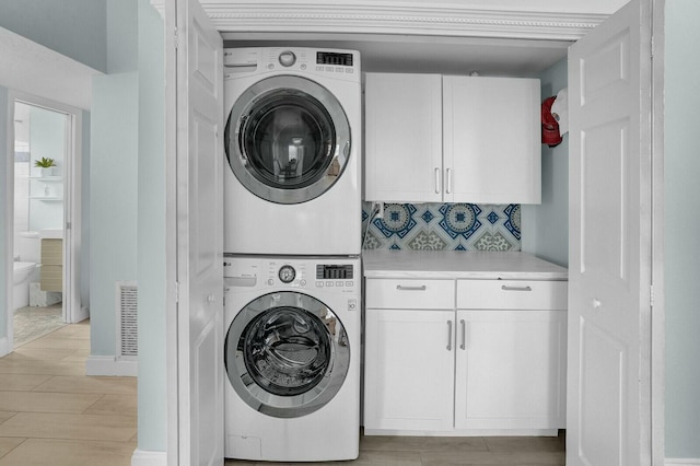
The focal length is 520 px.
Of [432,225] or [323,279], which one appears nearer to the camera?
[323,279]

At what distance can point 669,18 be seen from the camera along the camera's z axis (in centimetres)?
224

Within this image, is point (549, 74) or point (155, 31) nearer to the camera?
point (155, 31)

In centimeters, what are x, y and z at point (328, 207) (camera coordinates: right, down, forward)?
(-10, -11, 233)

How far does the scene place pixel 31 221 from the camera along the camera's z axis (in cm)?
591

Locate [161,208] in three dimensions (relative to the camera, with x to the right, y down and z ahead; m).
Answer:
(-0.80, -0.10, 2.21)

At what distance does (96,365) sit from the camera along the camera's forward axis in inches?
142

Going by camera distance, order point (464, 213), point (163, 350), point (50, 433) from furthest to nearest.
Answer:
point (464, 213) > point (50, 433) > point (163, 350)

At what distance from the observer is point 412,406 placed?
253cm

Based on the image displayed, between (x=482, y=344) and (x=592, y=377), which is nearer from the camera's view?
(x=592, y=377)

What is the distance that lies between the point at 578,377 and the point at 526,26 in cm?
147

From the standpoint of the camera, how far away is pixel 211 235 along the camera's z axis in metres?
2.02

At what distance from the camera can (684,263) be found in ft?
7.32

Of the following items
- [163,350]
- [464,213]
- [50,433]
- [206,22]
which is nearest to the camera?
[206,22]

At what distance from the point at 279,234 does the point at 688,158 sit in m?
1.80

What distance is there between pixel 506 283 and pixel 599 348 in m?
0.62

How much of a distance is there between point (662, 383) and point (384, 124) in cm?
176

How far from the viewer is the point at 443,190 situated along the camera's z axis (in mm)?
2844

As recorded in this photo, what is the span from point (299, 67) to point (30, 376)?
2.81 m

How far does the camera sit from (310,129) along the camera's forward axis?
2328mm

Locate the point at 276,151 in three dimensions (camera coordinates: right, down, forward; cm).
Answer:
(-33, -36, 233)

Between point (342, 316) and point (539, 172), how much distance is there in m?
1.39

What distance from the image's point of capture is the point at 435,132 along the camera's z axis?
2.81m
